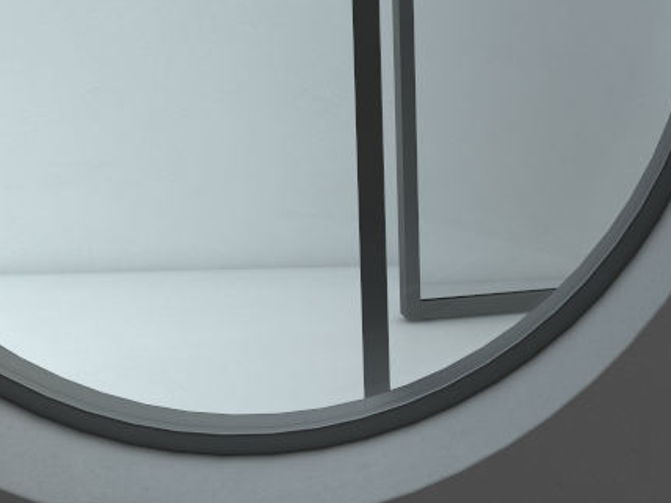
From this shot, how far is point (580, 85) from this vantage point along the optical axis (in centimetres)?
4790

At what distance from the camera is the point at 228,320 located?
70.6 feet

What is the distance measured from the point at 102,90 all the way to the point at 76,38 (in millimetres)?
892

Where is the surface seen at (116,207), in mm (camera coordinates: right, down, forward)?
(-3421, -698, 22148)

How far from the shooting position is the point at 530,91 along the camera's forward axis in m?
48.2

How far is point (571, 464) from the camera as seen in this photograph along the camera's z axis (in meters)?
1.85

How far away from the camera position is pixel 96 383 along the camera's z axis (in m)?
20.7

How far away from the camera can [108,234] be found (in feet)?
72.6

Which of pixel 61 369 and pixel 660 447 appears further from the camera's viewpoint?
pixel 61 369

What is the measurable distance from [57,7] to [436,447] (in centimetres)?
2070

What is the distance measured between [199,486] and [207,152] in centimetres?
2035

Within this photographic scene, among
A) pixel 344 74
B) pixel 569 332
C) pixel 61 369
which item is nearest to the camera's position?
pixel 569 332

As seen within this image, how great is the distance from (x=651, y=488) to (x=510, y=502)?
19 centimetres

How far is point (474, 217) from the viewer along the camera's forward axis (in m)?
48.6

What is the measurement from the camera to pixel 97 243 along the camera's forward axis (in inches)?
871

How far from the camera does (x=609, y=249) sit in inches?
81.2

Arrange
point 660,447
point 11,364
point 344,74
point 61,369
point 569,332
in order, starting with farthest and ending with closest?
point 344,74, point 61,369, point 11,364, point 569,332, point 660,447

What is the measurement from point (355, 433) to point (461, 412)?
0.57 feet

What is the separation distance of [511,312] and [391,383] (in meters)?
3.87

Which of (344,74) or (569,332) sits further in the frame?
(344,74)

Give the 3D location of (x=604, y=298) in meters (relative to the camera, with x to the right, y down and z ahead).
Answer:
(0.40, 0.07, 2.05)

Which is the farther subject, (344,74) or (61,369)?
(344,74)

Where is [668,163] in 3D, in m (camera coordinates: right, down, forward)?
(0.49, -0.13, 2.02)
